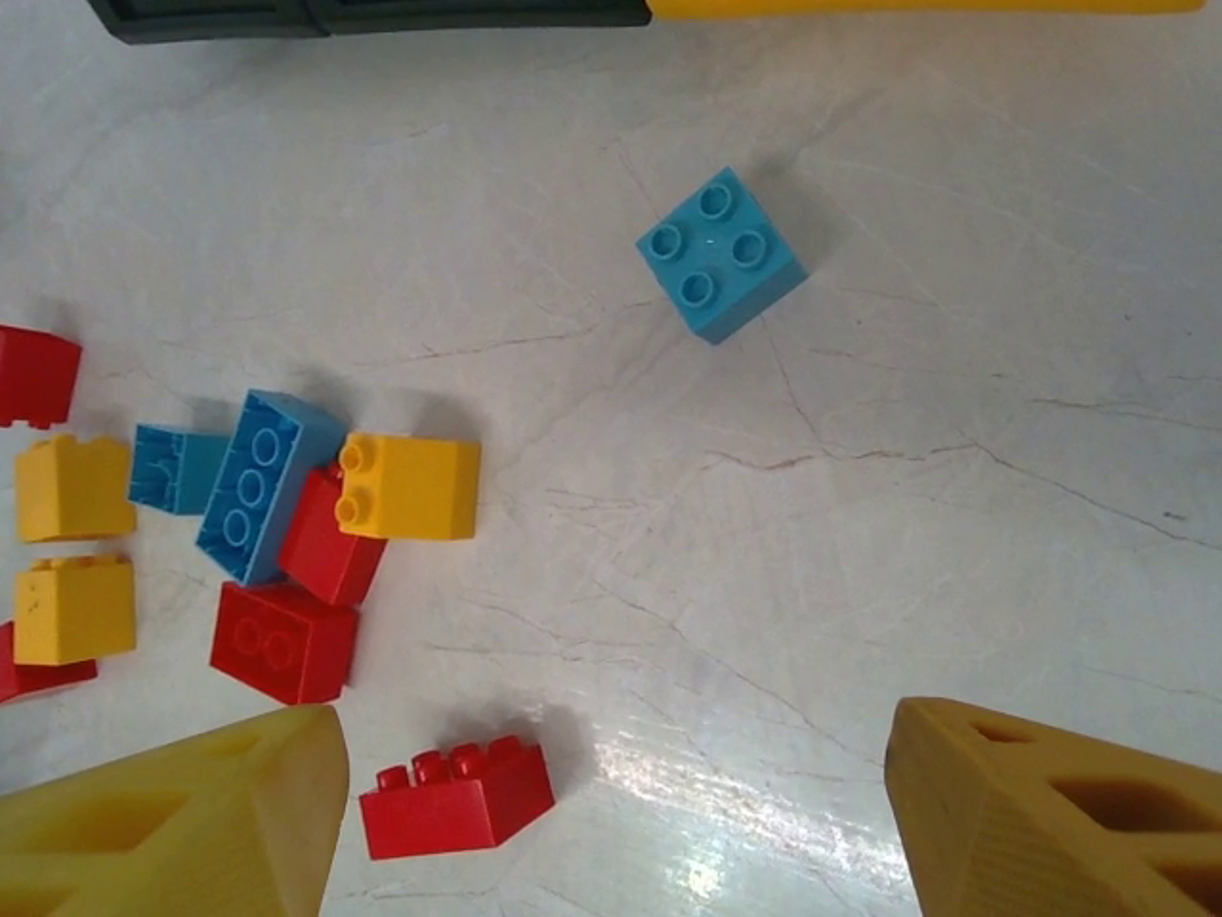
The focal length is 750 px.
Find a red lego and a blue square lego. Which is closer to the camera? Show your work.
Red lego: pixel (281, 640), depth: about 25.8 cm
Blue square lego: pixel (718, 256), depth: about 19.2 cm
Comparison: 19.2 < 25.8
Closer to the camera: blue square lego
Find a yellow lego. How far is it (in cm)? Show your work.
Pixel: (409, 488)
Opposite edges: (344, 483), (475, 494)
Size in pixels = sqrt((475 - 344)^2 + (494 - 483)^2) = 131 px
True size: about 4.1 cm
Depth = focal length * true size / size in pixels = 750 * 4.1 / 131 = 23.5 cm
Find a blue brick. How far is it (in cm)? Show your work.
Pixel: (287, 438)
Opposite edges: (226, 570), (303, 401)
Size in pixels = sqrt((303 - 226)^2 + (570 - 401)^2) = 186 px
True size: about 6.6 cm
Depth = focal length * true size / size in pixels = 750 * 6.6 / 186 = 26.6 cm
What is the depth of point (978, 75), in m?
0.18
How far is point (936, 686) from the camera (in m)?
0.18
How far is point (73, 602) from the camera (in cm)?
30.6
